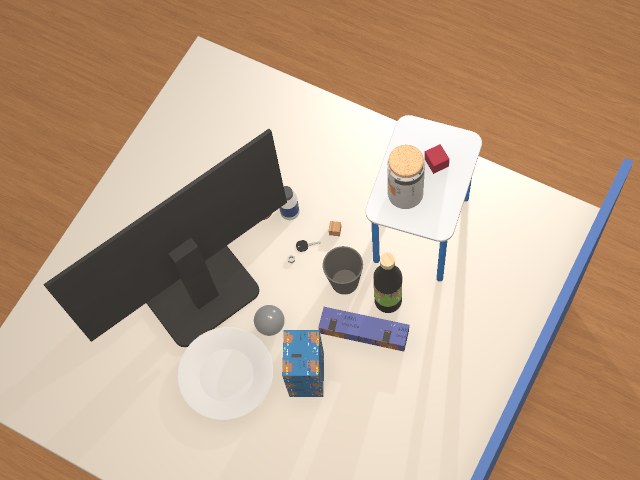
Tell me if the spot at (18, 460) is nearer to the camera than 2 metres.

No.

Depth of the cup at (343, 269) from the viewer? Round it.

2.3 metres.

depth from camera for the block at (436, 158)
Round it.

2.1 metres.

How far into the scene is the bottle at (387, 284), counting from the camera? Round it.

2.2 metres.

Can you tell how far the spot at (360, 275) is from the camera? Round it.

2.2 metres.

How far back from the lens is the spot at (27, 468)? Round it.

2.8 metres.

